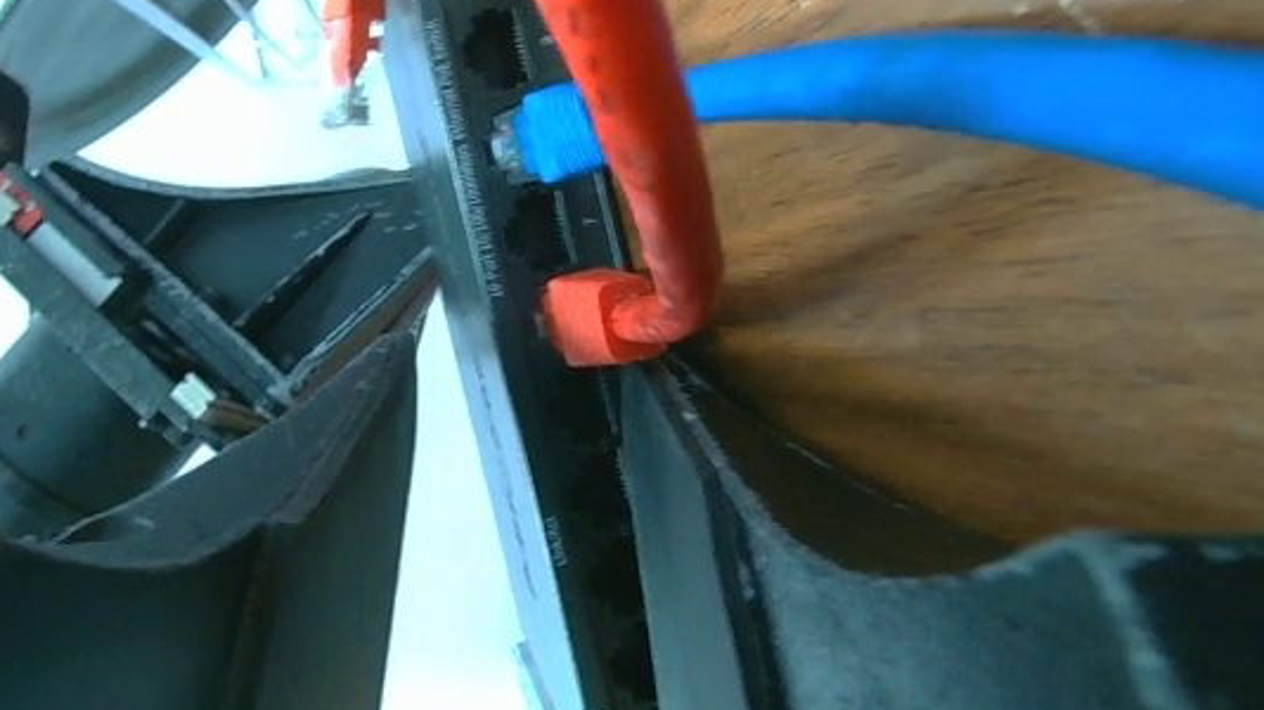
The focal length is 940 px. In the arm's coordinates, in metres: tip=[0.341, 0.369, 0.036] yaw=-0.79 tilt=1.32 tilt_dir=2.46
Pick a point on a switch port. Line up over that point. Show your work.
Switch port: pixel (590, 469)
Spot straight below the gripper: (516, 356)
Error right in the picture ~ 0.018 m
Error up in the picture ~ -0.011 m
Picture right, in the arm's axes = (cos(yaw), sin(yaw)) = (cos(-0.79), sin(-0.79)) = (0.704, -0.710)
Picture up, in the arm's axes = (-sin(yaw), cos(yaw)) = (0.710, 0.704)
Move = error right * picture right + error up * picture up = 0.018 * (0.704, -0.710) + (-0.011) * (0.710, 0.704) = (0.005, -0.021) m
New position = tip + move = (0.341, 0.369) + (0.005, -0.021) = (0.346, 0.348) m
Distance to move = sqrt(0.005**2 + (-0.021)**2) = 0.022 m
Lined up before moving (within 0.02 m)? 0.022 >= 0.02, so no
